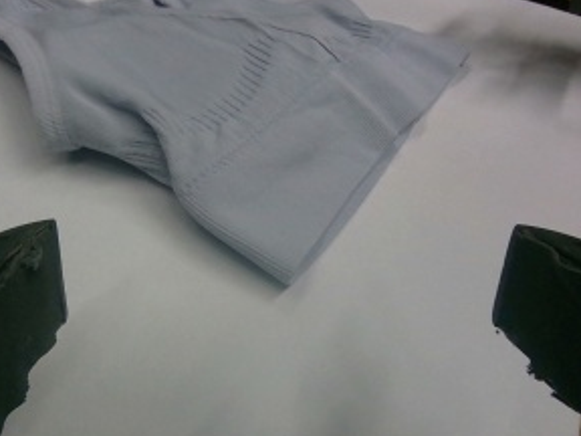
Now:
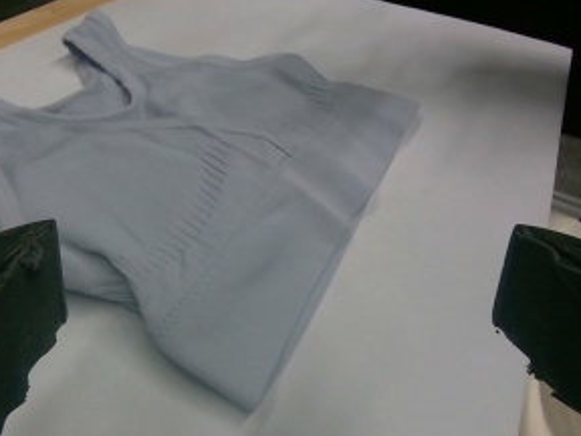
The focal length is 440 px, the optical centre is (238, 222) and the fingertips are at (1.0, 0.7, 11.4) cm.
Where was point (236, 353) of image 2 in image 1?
[271, 227]
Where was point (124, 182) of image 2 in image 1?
[159, 58]
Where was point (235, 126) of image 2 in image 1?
[282, 24]
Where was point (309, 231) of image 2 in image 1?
[355, 133]
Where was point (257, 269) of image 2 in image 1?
[297, 155]
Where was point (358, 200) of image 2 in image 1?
[405, 117]
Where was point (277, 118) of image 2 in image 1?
[322, 39]
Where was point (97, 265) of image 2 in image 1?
[125, 120]
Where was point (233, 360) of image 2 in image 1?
[267, 232]
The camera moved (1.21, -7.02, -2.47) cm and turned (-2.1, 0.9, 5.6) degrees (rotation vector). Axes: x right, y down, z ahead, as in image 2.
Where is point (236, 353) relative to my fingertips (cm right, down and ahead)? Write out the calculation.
Match in image 1: (271, 227)
Lens distortion: small
Without the rotation = (271, 227) rotated by (2.1, -0.9, -5.6) degrees = (264, 208)
Disparity in y = 208 - 353 = -145 px
Pixels from centre = 208 - 222 = -14 px
Depth = (focal length * move down - pixels from centre * move ahead) / disparity = (440 * (-7.02) - (-14) * (-2.47)) / (-145) = (-3088.8 - 34.58) / (-145) = -3123.38 / (-145) = 21.5 cm
Right of the camera = (x - centre x) * depth / focal length = (236 - 238) * 21.5 / 440 = -0.1 cm
Down from the camera = (y - centre y) * depth / focal length = (353 - 222) * 21.5 / 440 = 6.4 cm
From the fingertips = (right, down, depth) - fingertips = (-0.1, 6.4, 21.5) - (1.0, 0.7, 11.4) = (-1.1, 5.7, 10.1) cm
If I closed now, would that point be between the fingertips? no
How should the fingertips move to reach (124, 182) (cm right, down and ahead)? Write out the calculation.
Match in image 1: (159, 58)
Lens distortion: small
Without the rotation = (159, 58) rotated by (2.1, -0.9, -5.6) degrees = (134, 48)
Disparity in y = 48 - 182 = -134 px
Pixels from centre = 48 - 222 = -174 px
Depth = (focal length * move down - pixels from centre * move ahead) / disparity = (440 * (-7.02) - (-174) * (-2.47)) / (-134) = (-3088.8 - 429.78) / (-134) = -3518.58 / (-134) = 26.3 cm
Right of the camera = (x - centre x) * depth / focal length = (124 - 238) * 26.3 / 440 = -6.8 cm
Down from the camera = (y - centre y) * depth / focal length = (182 - 222) * 26.3 / 440 = -2.4 cm
From the fingertips = (right, down, depth) - fingertips = (-6.8, -2.4, 26.3) - (1.0, 0.7, 11.4) = (-7.8, -3.1, 14.9) cm
If I closed now, would that point be between the fingertips? no
